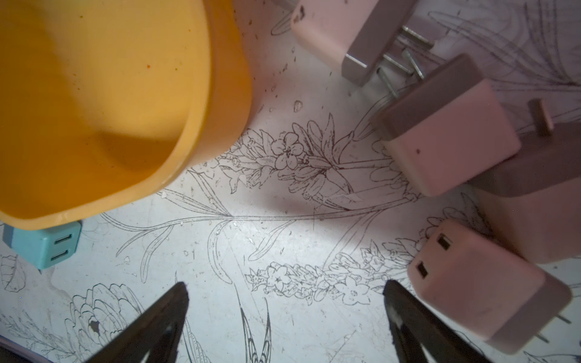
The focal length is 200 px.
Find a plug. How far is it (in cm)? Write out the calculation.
Location: (495, 292)
Opposite edges: (461, 325), (509, 252)
Span in the image = sqrt((509 - 461)**2 + (325 - 252)**2) = 87 px
Physical span ~ 3.8 cm
Depth = focal length * physical span / span in the image = 200 * 3.8 / 87 = 8.7 cm
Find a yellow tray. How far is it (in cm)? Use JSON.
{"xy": [126, 93], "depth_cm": 15.1}
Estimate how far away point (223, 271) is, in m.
0.159
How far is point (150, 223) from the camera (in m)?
0.170
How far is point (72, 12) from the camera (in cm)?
15.1
